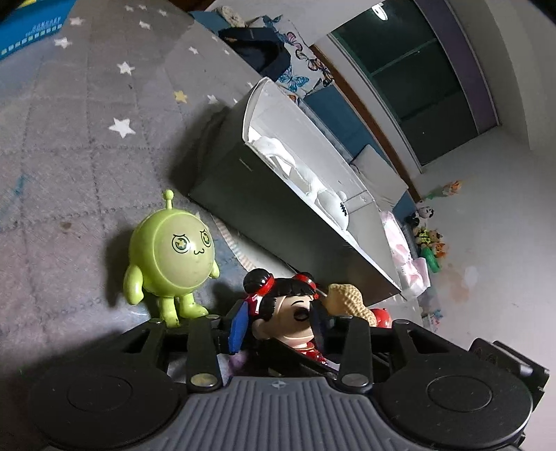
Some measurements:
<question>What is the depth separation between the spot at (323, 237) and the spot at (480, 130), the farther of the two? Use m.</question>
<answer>2.054 meters</answer>
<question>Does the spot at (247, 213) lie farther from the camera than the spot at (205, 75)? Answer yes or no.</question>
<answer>no</answer>
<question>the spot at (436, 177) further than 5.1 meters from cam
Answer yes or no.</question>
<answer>no</answer>
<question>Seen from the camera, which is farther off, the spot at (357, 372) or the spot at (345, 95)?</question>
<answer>the spot at (345, 95)</answer>
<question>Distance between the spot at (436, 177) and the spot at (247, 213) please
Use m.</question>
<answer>3.158 meters</answer>
